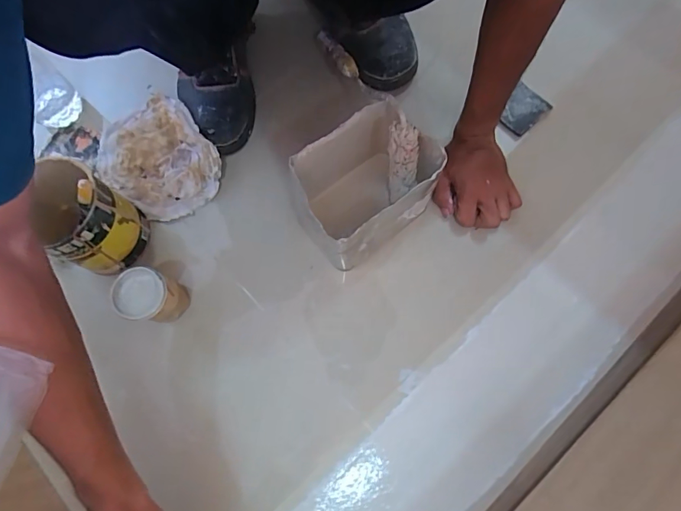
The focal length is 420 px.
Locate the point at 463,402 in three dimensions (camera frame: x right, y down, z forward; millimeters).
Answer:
(160, 192, 549)

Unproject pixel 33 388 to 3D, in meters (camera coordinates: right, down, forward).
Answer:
(-0.230, 0.099, 0.314)

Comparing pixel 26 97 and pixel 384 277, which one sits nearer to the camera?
pixel 26 97

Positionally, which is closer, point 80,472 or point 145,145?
point 80,472

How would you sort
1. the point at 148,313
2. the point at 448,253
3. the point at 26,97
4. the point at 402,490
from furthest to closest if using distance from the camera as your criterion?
the point at 448,253 > the point at 402,490 > the point at 148,313 > the point at 26,97

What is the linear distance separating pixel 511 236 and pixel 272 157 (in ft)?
1.144

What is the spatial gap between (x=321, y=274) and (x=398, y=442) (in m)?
0.237

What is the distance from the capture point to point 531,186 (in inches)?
24.45

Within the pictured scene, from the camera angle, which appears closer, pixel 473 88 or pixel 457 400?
pixel 473 88

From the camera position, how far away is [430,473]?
1.682ft

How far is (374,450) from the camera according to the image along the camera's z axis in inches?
21.17

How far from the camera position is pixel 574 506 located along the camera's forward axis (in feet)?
1.292

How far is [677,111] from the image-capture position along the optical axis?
24.55 inches

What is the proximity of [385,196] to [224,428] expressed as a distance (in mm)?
362

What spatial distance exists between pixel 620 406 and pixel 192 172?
1.927 feet

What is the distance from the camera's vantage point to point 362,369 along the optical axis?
1.713 feet

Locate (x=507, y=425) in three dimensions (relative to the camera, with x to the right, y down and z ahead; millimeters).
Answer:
(204, 208, 515)

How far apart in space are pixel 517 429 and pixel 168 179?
55.2 cm

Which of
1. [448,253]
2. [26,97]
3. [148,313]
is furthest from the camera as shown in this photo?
[448,253]

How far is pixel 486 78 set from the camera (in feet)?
1.541

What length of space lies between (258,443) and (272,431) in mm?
22

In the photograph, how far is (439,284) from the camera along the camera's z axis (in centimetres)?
56.2

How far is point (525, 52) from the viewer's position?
1.462ft
